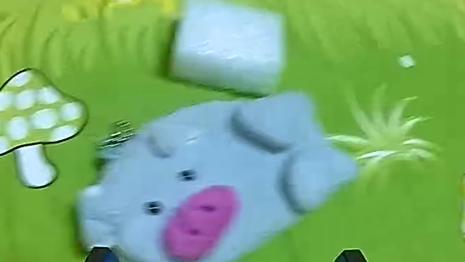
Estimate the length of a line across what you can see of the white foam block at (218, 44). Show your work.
True span ≈ 6.1 cm
Endpoints: (174, 34), (286, 59)
Span in pixels = sqrt((286 - 174)^2 + (59 - 34)^2) = 115 px
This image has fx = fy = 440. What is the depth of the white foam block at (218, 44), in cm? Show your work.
Depth = focal length * true span / span in pixels = 440 * 6.1 / 115 = 23.3 cm
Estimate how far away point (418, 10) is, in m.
0.337
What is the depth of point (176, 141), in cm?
18.8
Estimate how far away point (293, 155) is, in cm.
20.3
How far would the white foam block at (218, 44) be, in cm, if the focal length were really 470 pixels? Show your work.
Depth = focal length * true span / span in pixels = 470 * 6.1 / 115 = 24.9 cm
